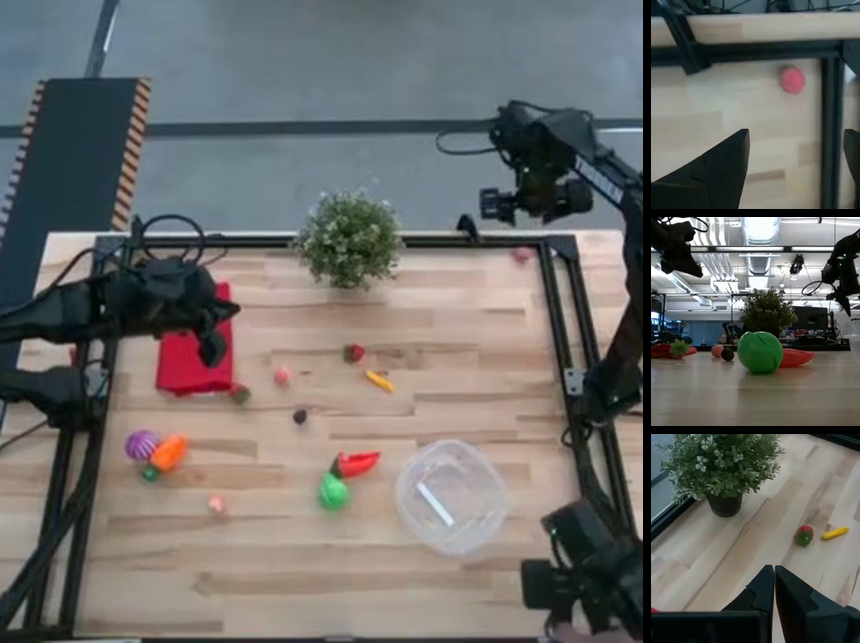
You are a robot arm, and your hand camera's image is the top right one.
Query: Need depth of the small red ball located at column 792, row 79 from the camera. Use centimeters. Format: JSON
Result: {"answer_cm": 21.9}
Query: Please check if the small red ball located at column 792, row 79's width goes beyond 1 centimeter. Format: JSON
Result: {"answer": true}
